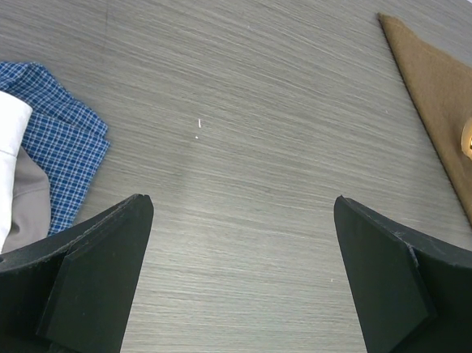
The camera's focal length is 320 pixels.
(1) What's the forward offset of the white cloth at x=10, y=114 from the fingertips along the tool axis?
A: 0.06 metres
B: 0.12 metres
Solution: B: 0.12 metres
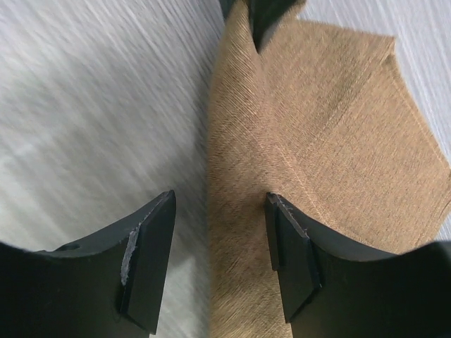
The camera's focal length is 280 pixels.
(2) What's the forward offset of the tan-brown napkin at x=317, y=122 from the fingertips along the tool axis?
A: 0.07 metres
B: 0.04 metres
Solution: A: 0.07 metres
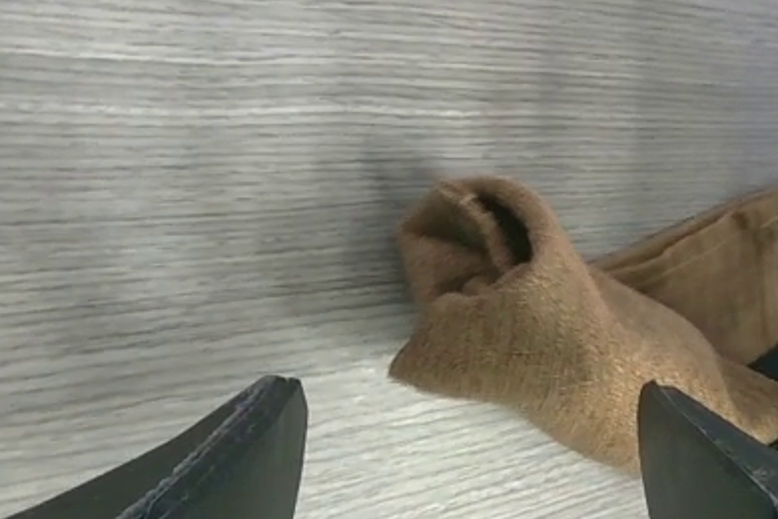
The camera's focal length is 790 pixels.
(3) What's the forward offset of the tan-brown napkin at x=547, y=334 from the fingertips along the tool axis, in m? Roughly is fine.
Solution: 0.02 metres
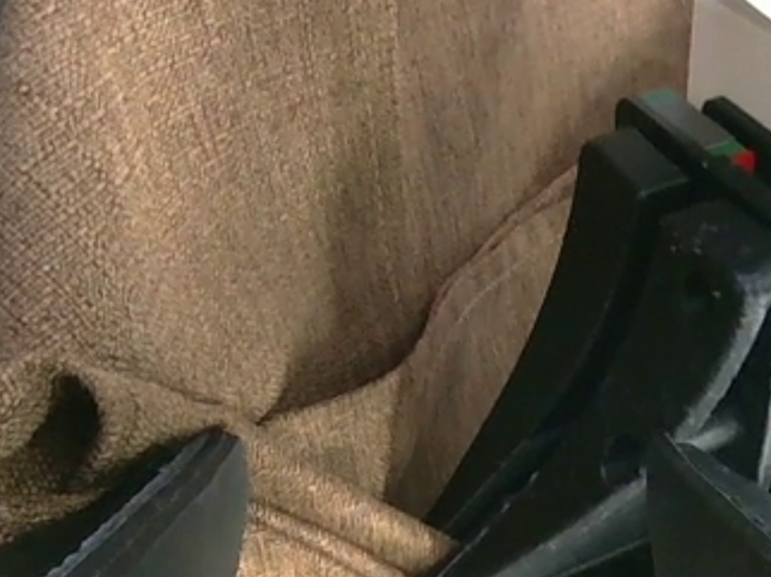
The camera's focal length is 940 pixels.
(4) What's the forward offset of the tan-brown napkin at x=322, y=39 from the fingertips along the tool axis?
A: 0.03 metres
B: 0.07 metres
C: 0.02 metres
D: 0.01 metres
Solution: B: 0.07 metres
